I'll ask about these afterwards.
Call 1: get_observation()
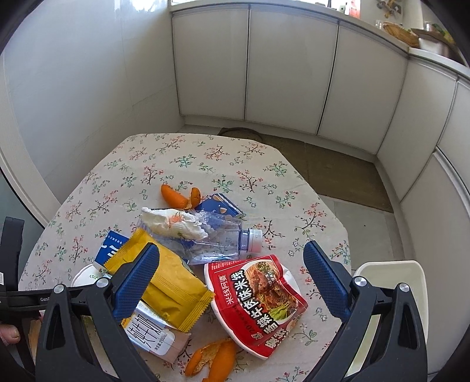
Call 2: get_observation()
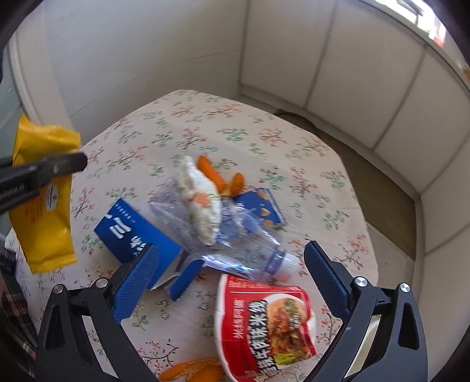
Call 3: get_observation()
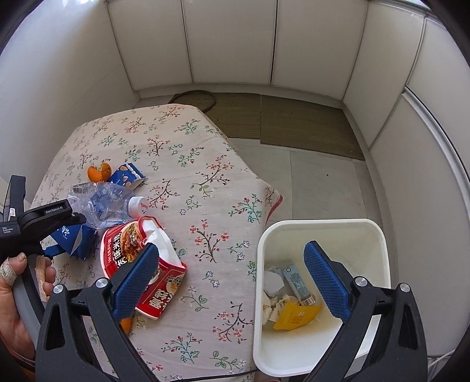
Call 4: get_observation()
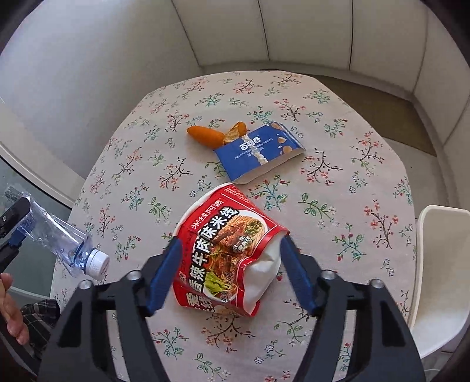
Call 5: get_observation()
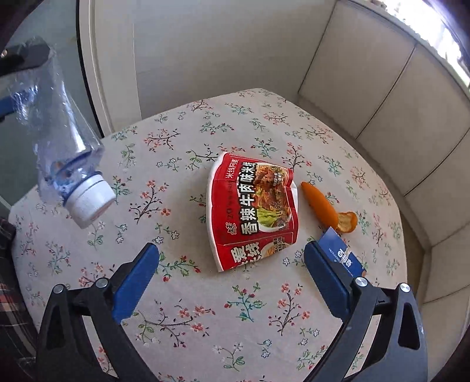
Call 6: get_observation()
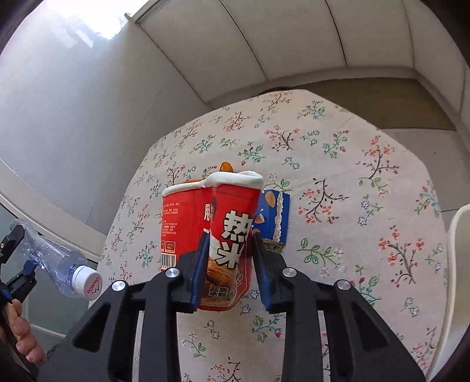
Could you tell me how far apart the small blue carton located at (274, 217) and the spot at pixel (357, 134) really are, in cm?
About 15.8 centimeters.
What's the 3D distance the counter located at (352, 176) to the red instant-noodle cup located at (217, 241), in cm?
About 16.5 centimeters.
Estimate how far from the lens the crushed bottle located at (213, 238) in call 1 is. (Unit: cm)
About 23.4 centimeters.
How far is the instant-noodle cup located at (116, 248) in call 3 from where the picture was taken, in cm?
About 17.9 centimeters.
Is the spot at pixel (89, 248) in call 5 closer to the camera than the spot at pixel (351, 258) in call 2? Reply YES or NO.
YES.
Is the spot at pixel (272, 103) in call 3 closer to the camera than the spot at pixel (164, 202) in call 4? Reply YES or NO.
NO.
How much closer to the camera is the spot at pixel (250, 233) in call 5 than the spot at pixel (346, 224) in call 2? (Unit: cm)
7.8 centimeters.
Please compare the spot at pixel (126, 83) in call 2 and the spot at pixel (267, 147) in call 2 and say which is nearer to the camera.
The spot at pixel (267, 147) in call 2.
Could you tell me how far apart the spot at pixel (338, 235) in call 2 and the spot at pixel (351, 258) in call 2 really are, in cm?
About 4.1 centimeters.
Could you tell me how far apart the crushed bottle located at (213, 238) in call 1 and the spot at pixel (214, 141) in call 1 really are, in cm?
About 26.7 centimeters.
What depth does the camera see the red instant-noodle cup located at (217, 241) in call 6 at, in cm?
About 9.2 centimeters.
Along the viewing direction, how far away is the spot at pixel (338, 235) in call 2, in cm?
About 23.0 centimeters.
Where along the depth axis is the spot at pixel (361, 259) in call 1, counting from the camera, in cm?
About 48.0 centimeters.
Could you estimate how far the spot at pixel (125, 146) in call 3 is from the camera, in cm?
About 32.3 centimeters.
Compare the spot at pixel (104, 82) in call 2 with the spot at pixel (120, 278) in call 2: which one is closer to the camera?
The spot at pixel (120, 278) in call 2.
